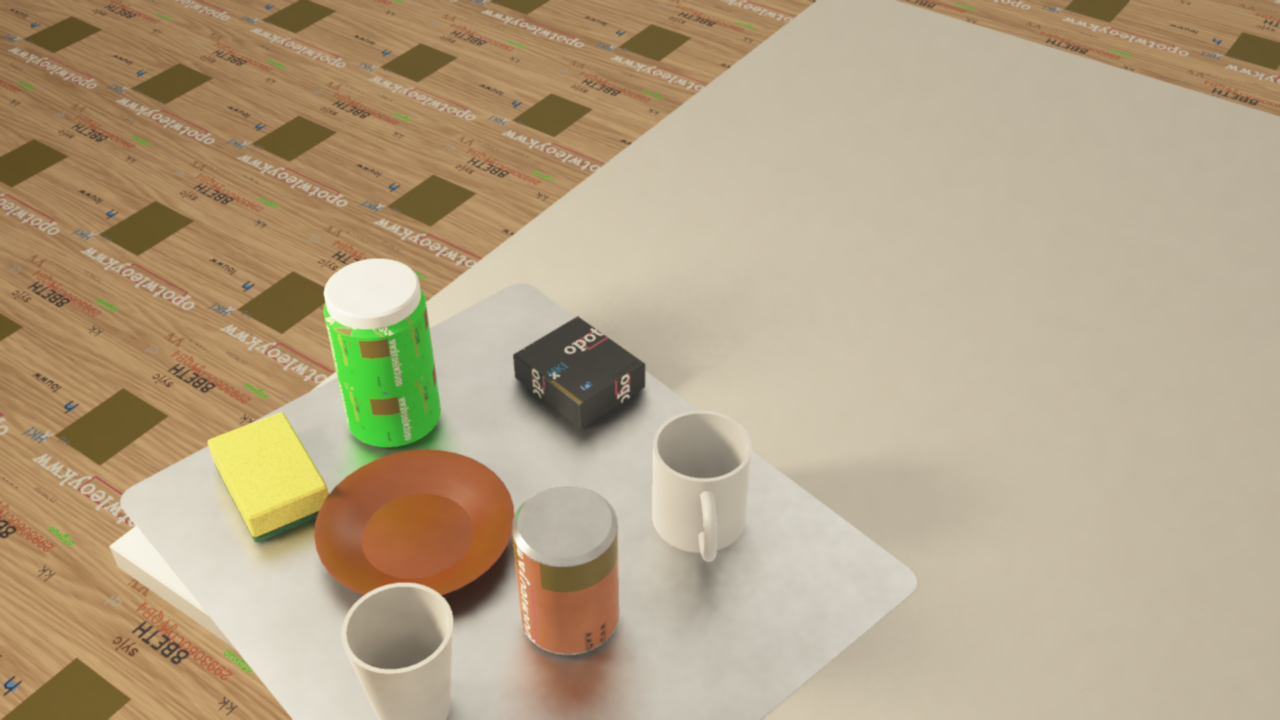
camera-to-can at pixel (567, 569) distance (cm): 90.6
Euclidean point (304, 667)–the box at pixel (579, 371) (cm): 34.6
the jar at pixel (382, 352) distance from lens (cm): 105.5
viewer distance to the box at pixel (579, 371) (cm): 116.0
point (304, 667) z-depth (cm): 96.8
the mug at pixel (696, 500) depth (cm): 100.7
point (863, 704) camera distance (cm): 94.5
